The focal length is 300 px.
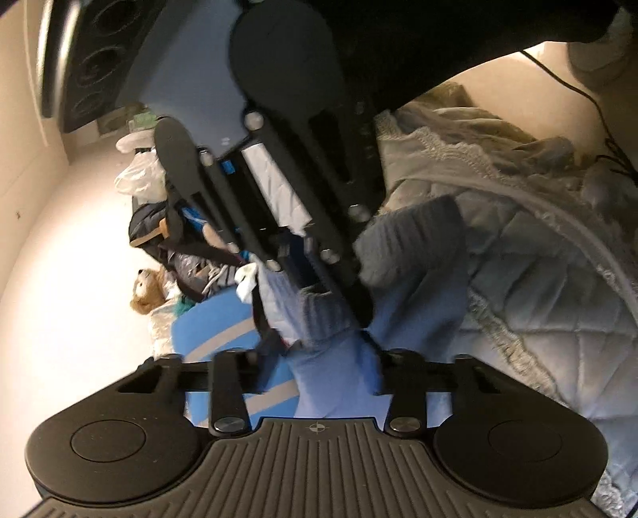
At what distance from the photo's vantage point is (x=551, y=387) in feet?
0.291

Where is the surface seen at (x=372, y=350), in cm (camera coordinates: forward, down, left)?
(10.6, 3.0, -2.1)

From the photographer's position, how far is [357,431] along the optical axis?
59mm

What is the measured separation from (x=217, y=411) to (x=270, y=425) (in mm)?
14

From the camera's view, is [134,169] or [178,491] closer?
[178,491]

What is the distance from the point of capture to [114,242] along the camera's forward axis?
1.661m

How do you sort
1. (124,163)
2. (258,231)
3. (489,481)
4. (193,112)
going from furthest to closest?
(124,163) > (258,231) > (193,112) > (489,481)

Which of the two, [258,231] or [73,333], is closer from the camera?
[258,231]

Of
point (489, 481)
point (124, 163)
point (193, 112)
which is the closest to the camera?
point (489, 481)

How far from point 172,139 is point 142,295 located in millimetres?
1294

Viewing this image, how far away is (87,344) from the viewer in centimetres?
112.7

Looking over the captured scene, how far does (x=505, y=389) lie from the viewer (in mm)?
66

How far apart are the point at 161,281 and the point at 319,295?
1.270 meters

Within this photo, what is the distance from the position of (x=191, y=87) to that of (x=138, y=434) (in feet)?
0.317

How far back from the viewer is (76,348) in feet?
3.623

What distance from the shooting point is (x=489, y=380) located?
2.86 inches

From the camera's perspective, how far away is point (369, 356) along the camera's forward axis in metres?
0.103

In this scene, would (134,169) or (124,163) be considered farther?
(124,163)

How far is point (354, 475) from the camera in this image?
4.6 centimetres

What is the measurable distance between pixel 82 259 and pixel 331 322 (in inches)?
84.80

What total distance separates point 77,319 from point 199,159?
172.7 cm

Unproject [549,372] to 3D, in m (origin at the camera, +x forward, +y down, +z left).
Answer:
(0.092, 0.044, -0.099)

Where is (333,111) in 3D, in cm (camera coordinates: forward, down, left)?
(6.5, -3.8, -0.4)
